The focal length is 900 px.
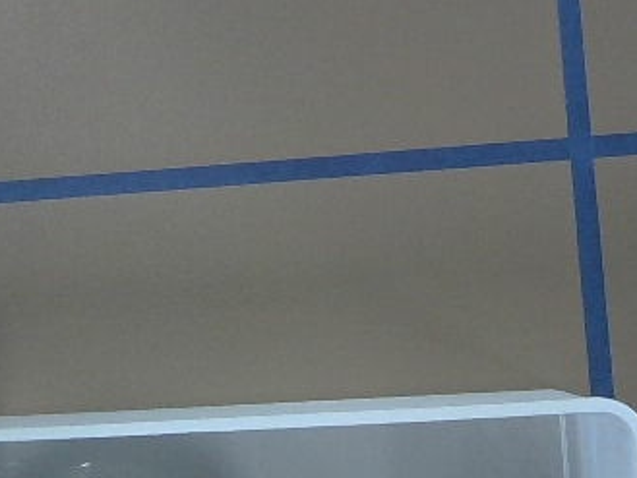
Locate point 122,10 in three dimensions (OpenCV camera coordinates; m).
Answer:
(-0.091, -0.107, 0.425)

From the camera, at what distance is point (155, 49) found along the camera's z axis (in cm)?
42.2

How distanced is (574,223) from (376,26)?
12.6 centimetres

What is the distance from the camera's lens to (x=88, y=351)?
0.42 metres

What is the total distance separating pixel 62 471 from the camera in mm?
419

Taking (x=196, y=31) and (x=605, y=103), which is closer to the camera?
(x=605, y=103)

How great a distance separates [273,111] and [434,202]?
8.4 cm

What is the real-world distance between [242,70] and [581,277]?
0.18 meters

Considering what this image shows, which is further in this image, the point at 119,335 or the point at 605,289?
the point at 119,335

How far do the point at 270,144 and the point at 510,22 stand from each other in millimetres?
122

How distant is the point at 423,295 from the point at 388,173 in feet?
0.19

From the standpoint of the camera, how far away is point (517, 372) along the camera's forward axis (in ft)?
1.28

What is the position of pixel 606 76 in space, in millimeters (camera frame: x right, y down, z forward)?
(128, -72, 390)

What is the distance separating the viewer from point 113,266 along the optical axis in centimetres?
42.0

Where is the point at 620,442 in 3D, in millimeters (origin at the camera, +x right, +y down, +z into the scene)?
(102, 69, 302)

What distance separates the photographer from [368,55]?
40.7 cm

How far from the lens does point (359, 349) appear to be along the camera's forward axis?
401mm

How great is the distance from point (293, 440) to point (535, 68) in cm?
19.7

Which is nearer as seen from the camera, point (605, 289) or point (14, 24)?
point (605, 289)

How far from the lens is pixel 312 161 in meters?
0.41

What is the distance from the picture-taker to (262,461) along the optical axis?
0.41 m
